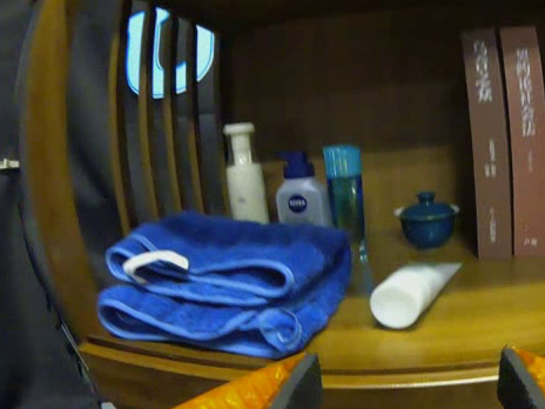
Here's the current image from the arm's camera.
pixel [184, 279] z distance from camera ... 276 millimeters
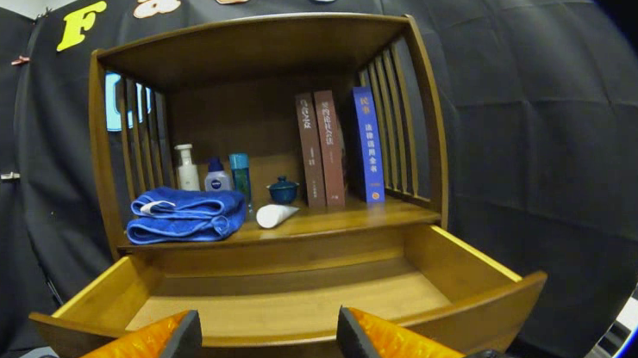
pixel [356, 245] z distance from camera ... 501 millimeters
